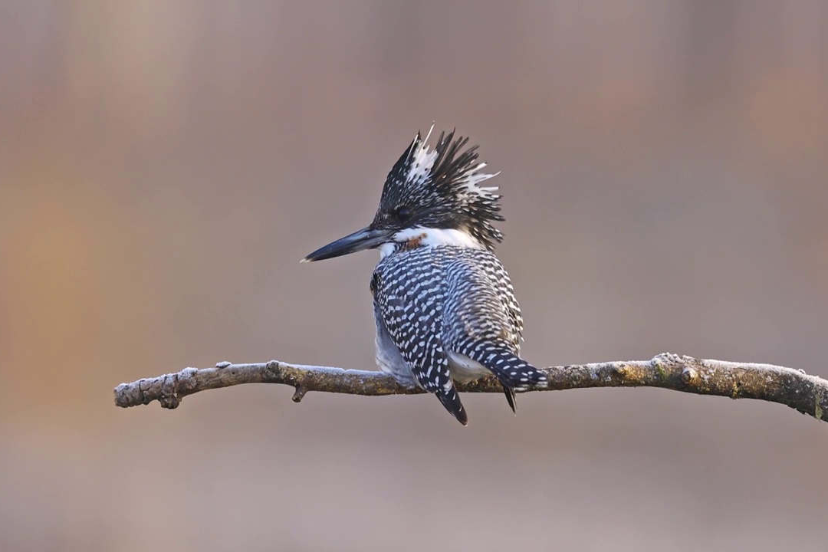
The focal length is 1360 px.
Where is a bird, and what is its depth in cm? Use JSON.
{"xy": [441, 275], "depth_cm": 126.2}
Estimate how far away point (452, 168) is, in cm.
139.8
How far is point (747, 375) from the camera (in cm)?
105.4
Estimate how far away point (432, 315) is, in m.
1.219
